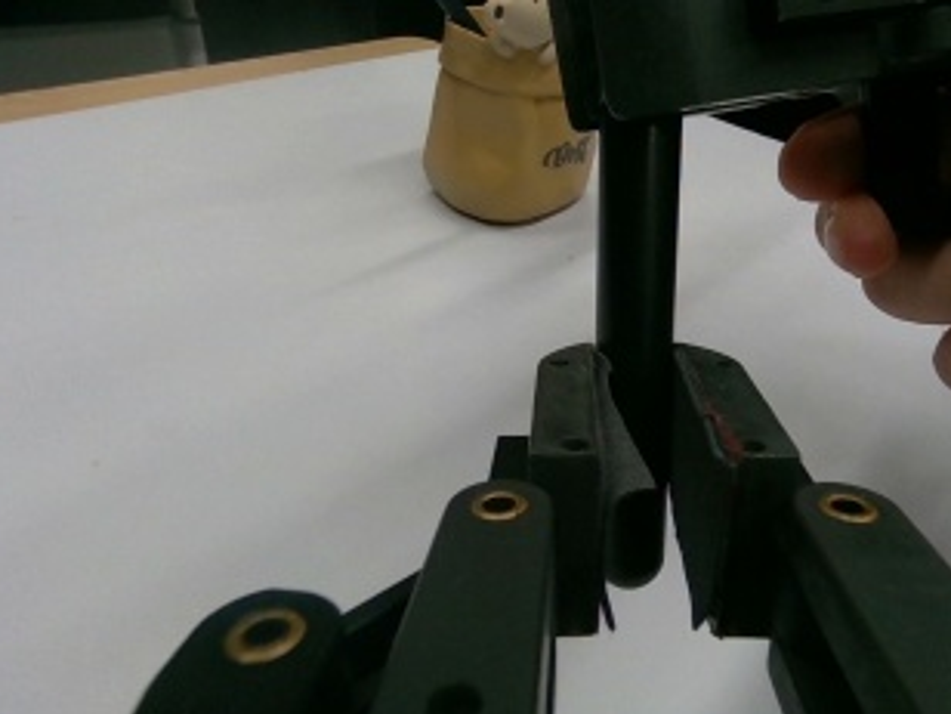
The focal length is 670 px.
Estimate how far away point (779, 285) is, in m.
0.31
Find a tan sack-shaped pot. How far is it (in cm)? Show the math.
Location: (507, 156)
Endpoints: (497, 219), (525, 51)
Size in pixels = √((525 − 497)² + (219 − 51)²) = 170 px
Actual size ≈ 7.1 cm
Depth = focal length × actual size / size in pixels = 670 × 7.1 / 170 = 28.0 cm
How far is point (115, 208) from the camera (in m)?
0.28
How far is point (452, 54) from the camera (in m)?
0.28
